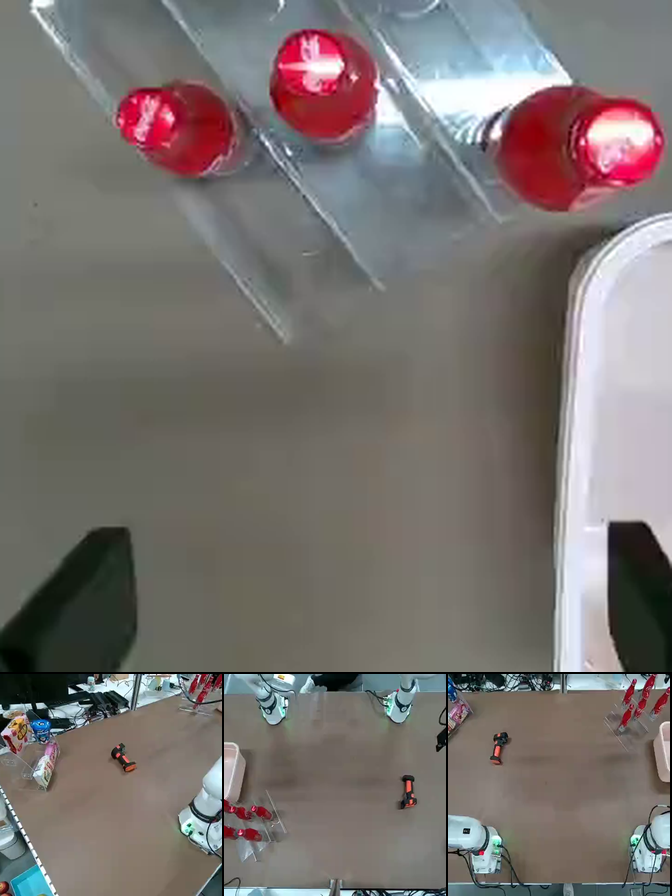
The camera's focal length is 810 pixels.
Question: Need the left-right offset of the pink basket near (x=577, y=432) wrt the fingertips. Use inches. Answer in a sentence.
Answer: It comes to 3.8 in to the right.

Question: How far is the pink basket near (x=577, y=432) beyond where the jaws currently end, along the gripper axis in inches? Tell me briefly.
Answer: Roughly 11.4 in.

